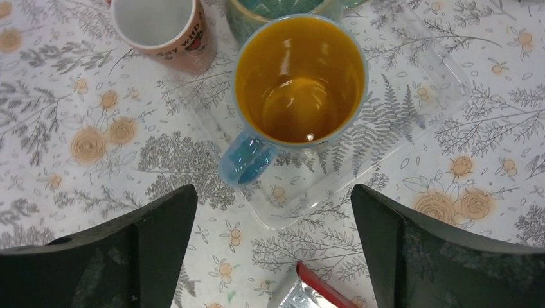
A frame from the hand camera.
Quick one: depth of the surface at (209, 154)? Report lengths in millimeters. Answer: 292 mm
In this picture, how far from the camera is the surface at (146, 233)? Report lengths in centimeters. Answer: 9 cm
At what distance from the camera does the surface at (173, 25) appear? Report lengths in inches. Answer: 8 in
